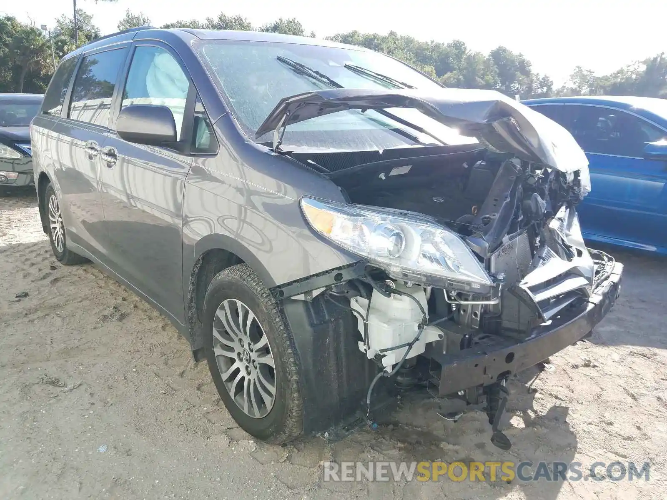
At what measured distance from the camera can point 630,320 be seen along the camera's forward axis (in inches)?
146

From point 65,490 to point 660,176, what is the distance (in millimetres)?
4934

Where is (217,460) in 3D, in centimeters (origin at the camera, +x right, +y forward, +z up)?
(-53, 227, -97)

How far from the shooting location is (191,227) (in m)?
2.47

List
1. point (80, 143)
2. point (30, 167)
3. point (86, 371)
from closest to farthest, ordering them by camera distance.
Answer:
point (86, 371) → point (80, 143) → point (30, 167)

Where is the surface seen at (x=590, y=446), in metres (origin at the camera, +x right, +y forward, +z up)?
(1.23, 2.37, -0.94)

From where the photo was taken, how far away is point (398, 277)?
1.78 m

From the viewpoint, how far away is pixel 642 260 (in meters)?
4.96

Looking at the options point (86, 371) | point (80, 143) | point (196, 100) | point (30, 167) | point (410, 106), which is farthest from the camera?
point (30, 167)

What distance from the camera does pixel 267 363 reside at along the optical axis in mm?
2189

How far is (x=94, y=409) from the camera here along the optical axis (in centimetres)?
265

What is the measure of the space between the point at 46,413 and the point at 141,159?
1.47 metres

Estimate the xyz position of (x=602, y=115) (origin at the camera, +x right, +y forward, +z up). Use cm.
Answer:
(268, 491, 134)

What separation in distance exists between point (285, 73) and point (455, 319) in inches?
66.3

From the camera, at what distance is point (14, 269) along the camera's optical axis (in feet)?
16.1

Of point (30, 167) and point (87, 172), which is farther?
point (30, 167)

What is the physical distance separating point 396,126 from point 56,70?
3.85m

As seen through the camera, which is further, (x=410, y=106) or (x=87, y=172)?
(x=87, y=172)

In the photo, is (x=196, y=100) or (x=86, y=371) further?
(x=86, y=371)

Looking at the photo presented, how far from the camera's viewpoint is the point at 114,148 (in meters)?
3.15

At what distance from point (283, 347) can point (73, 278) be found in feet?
11.3

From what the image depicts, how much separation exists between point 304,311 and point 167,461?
102cm

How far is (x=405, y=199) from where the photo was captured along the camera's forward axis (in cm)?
242
